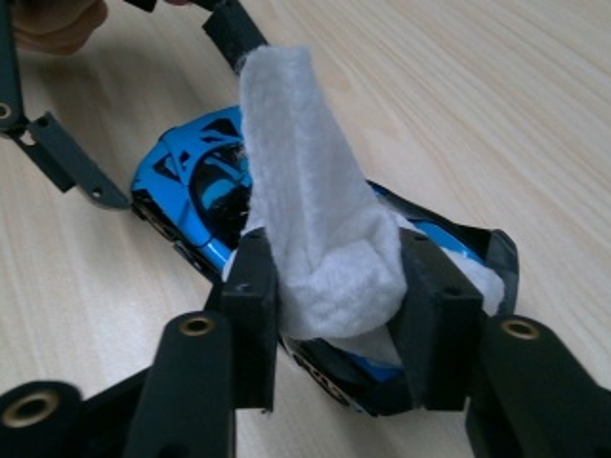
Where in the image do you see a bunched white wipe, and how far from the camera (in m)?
(317, 220), 0.089 m

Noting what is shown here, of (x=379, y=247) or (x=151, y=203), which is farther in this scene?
(x=151, y=203)

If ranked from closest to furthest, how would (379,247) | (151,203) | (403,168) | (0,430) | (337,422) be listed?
1. (0,430)
2. (379,247)
3. (337,422)
4. (151,203)
5. (403,168)

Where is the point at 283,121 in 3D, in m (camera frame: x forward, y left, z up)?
(0.086, 0.005, 0.022)

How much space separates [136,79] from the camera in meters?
0.226

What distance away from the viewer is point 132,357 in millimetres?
146

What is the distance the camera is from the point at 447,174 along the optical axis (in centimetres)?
18.2

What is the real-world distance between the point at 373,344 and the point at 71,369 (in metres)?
0.115

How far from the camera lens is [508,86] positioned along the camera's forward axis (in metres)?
0.208

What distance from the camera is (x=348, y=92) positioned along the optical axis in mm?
212

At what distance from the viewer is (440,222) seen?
0.119 m

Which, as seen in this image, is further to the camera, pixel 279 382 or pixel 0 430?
pixel 279 382

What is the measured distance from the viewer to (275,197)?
0.089m

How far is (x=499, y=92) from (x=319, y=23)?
10.9cm

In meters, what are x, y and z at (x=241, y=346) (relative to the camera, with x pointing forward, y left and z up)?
(0.072, 0.011, -0.020)

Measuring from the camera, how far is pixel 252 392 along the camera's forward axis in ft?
0.243

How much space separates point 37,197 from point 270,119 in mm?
154

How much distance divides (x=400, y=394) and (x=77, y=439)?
6.9 cm
